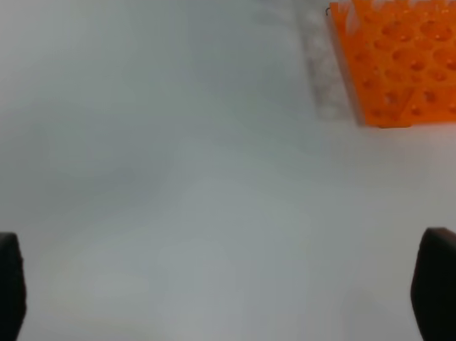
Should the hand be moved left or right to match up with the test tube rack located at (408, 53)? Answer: right
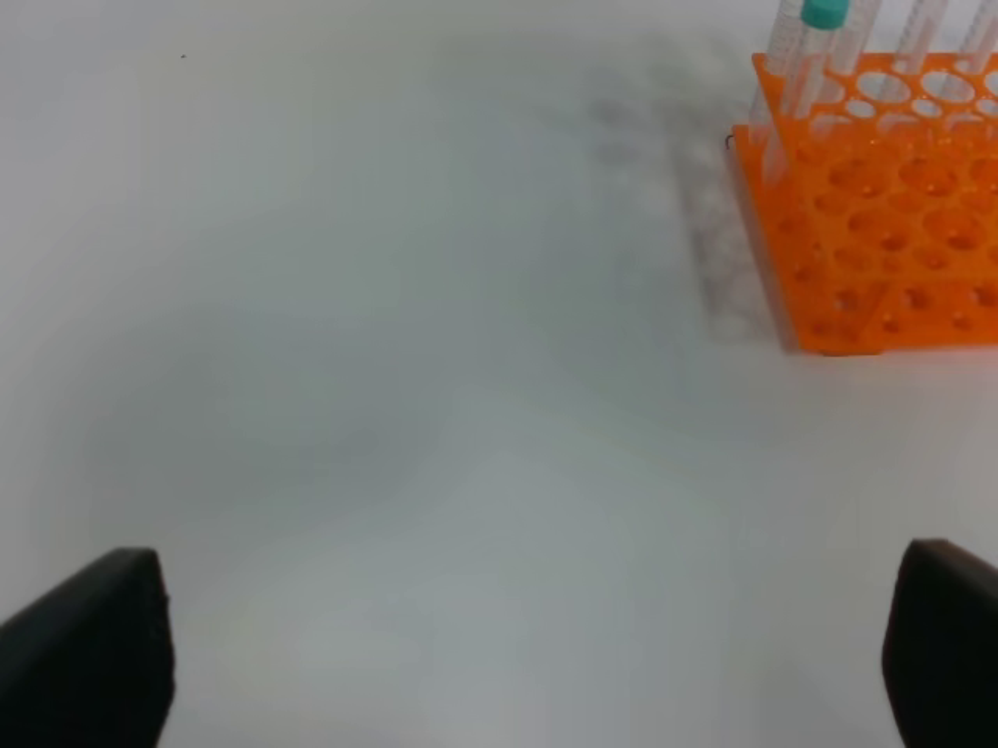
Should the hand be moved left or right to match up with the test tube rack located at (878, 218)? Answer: right
